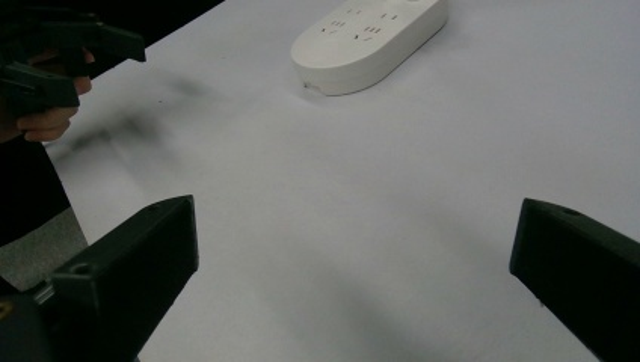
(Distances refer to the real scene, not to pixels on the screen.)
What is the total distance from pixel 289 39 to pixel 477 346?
0.367 m

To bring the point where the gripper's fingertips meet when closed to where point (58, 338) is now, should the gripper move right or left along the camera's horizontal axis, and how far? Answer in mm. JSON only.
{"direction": "left", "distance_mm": 52}

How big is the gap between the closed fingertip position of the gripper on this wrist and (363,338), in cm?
8.9

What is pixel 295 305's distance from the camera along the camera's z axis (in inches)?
7.28

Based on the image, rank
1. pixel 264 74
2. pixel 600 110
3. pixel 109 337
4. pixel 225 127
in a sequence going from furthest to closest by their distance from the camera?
1. pixel 264 74
2. pixel 225 127
3. pixel 600 110
4. pixel 109 337

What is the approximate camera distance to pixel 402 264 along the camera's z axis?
181 millimetres

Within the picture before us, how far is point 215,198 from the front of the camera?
25.8cm

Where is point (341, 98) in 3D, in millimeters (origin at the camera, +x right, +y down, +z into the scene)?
(20, -73, 292)

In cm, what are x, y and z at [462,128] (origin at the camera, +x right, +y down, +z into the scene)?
(10.1, -3.7, 23.0)

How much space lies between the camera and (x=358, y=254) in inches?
7.62

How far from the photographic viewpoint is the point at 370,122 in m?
0.262

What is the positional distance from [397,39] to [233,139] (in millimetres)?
169

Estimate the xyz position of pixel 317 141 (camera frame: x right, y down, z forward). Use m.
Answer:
(-0.001, -0.032, 0.266)

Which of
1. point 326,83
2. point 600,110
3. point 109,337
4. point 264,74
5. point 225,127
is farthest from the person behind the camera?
point 264,74

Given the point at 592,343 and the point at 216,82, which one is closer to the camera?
the point at 592,343

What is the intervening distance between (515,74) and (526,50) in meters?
0.032

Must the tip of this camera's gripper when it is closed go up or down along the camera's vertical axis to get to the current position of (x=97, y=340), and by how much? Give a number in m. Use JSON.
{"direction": "down", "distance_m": 0.022}

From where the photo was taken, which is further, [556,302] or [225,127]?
[225,127]

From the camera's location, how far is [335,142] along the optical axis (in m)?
0.259

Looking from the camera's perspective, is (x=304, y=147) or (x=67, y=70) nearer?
(x=304, y=147)

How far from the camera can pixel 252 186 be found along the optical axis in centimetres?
25.5

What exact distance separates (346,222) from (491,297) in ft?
0.292

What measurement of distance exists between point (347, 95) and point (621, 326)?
0.254m

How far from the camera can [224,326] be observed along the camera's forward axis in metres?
0.189

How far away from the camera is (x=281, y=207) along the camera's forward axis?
0.233 m

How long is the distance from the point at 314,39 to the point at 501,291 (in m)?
0.261

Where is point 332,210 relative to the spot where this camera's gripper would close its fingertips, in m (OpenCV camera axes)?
(0.000, 0.013, 0.106)
